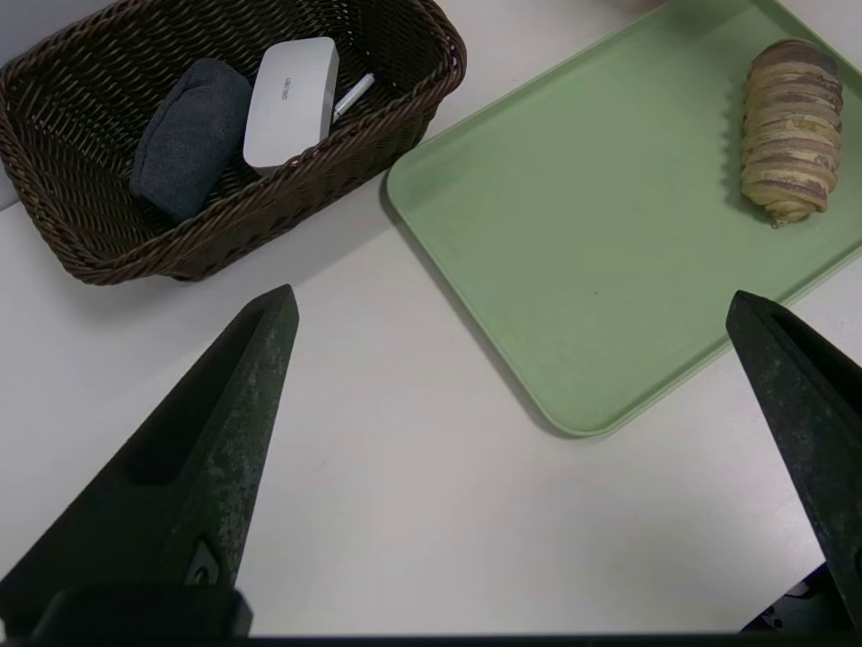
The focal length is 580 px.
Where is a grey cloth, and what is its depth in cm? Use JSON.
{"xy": [195, 131], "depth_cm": 42.9}
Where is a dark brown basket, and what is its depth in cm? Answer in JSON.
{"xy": [71, 97], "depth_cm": 42.8}
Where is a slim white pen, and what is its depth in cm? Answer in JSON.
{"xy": [363, 86], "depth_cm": 48.4}
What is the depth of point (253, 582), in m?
0.381
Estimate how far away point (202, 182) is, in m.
0.433
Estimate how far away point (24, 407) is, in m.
0.432
